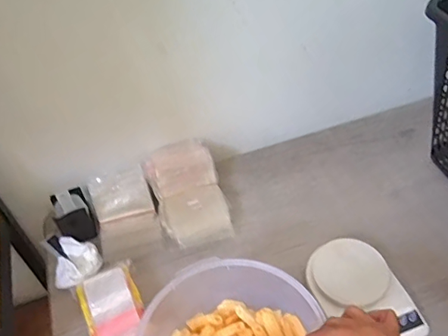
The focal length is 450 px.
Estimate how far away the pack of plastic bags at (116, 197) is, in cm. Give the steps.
Edge pixels: (92, 204), (148, 186)
Actual size ≈ 10.6 cm
Size in pixels = √((148 − 92)² + (204 − 186)²) = 59 px
Distance = focal length × actual size / size in pixels = 450 × 10.6 / 59 = 80.8 cm
